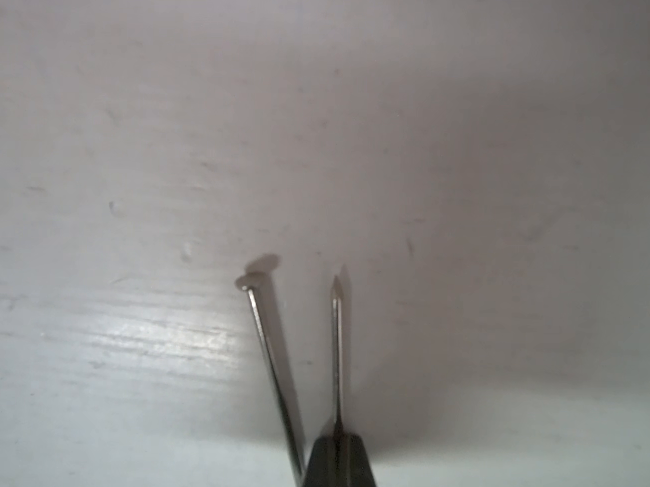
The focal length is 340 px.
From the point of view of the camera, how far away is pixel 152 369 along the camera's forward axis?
3.28 inches

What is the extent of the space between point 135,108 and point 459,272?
74 millimetres

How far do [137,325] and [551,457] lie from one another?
0.384ft

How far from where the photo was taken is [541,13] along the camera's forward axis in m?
0.063

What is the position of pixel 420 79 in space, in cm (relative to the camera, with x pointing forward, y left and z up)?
(6.6, -1.9, 2.9)

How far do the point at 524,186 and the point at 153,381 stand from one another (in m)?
0.097

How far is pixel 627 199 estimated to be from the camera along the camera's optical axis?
7.2cm

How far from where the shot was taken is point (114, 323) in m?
0.080

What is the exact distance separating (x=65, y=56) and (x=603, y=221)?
11.3 centimetres

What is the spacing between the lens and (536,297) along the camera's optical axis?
3.09 inches

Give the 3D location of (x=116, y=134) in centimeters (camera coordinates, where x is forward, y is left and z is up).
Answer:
(6.8, 4.1, 2.0)

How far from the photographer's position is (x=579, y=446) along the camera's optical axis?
0.091 metres

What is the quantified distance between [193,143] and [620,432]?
0.131 m

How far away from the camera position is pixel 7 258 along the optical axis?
75 mm

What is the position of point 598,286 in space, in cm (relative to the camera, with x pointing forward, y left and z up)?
(7.8, -6.5, -1.0)

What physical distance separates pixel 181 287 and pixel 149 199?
0.019 metres

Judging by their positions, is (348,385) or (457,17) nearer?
(457,17)

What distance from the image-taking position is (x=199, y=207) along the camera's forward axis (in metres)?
0.072

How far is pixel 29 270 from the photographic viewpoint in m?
0.076
